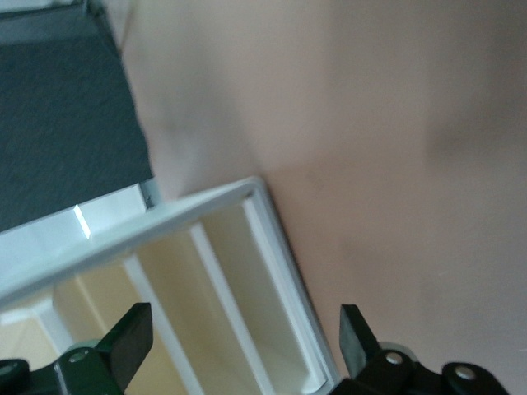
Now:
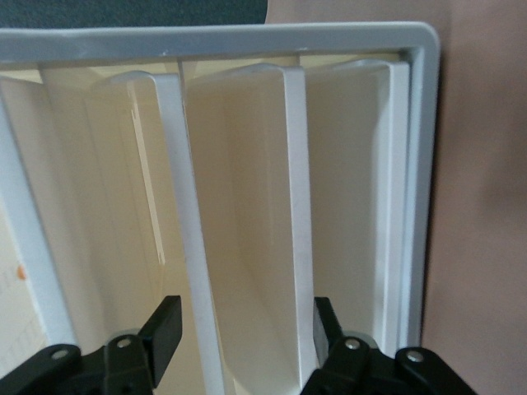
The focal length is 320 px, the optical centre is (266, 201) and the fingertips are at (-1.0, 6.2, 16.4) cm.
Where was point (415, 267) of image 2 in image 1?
[301, 297]
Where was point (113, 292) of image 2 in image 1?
out of view
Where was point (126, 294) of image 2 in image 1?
out of view
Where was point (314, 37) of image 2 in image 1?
[197, 210]
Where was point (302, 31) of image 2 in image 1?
[189, 210]
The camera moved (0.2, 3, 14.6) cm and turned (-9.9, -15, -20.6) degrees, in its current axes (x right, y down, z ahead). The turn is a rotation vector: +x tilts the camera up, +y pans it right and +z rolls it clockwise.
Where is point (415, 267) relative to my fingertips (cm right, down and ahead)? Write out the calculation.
Match in image 1: (301, 297)
Lens distortion: small
Without the rotation = (301, 297) rotated by (9.9, 15, 20.6) degrees = (358, 265)
Shift in x = 358 - 415 = -57 px
Pixels from centre = 358 - 266 = 92 px
Depth = (focal length * move right - pixels from centre * move ahead) / shift = (320 * 0.2 - 92 * 14.6) / (-57) = (64 - 1343.2) / (-57) = -1279.2 / (-57) = 22.4 cm
Right of the camera = (x - centre x) * depth / focal length = (415 - 266) * 22.4 / 320 = 10.4 cm
Down from the camera = (y - centre y) * depth / focal length = (267 - 201) * 22.4 / 320 = 4.6 cm
Offset = (right, down, depth) - fingertips = (10.4, 4.6, 22.4) - (-1.0, 6.2, 16.4) = (11.4, -1.6, 6.0) cm
Between the fingers? no
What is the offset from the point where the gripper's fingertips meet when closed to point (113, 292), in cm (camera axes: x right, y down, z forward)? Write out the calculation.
Match in image 1: out of view, so can't triangulate
Depth by eye ~ 21.3 cm
Right of the camera ~ -10.3 cm
Down from the camera ~ 6.2 cm
Offset = (right, down, depth) - fingertips = (-10.3, 6.2, 21.3) - (-1.0, 6.2, 16.4) = (-9.3, 0.0, 4.9) cm
Between the fingers? no
